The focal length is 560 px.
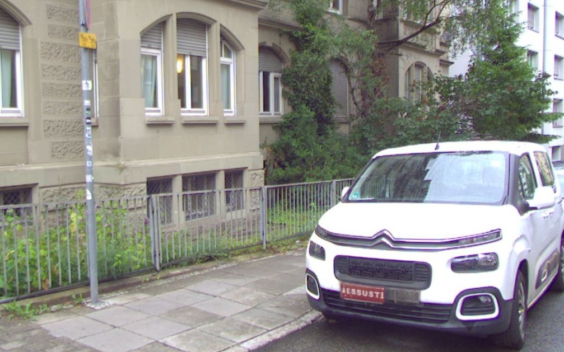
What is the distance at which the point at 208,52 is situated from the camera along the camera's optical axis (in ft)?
37.7

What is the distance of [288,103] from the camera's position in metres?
16.1

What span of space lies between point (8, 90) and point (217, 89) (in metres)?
4.27

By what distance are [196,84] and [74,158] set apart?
13.8 ft

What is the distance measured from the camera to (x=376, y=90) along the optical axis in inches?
652

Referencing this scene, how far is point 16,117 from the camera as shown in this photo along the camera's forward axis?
8690 mm

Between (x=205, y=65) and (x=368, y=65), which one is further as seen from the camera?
(x=368, y=65)

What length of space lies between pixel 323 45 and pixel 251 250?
696 centimetres

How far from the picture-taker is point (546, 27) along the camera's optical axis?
40279 millimetres

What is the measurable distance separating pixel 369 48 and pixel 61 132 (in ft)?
25.1

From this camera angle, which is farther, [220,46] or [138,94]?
[220,46]

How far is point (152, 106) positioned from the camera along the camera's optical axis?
1028 centimetres

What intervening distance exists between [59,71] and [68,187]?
6.48 feet

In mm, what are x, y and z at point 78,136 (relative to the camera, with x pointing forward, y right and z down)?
(9685, -3701, -686)

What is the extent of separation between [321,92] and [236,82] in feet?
17.0

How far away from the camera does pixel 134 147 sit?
9.57 meters

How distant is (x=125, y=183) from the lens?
9368 mm

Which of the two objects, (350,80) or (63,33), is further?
(350,80)

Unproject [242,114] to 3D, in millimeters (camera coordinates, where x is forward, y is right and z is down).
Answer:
(12172, -872, -1296)

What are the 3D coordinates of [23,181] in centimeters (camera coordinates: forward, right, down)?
(870, -428, 9)

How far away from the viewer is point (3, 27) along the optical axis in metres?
8.55

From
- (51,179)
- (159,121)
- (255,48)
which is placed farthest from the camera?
(255,48)

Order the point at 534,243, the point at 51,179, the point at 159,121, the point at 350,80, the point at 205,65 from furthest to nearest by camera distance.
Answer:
the point at 350,80
the point at 205,65
the point at 159,121
the point at 51,179
the point at 534,243
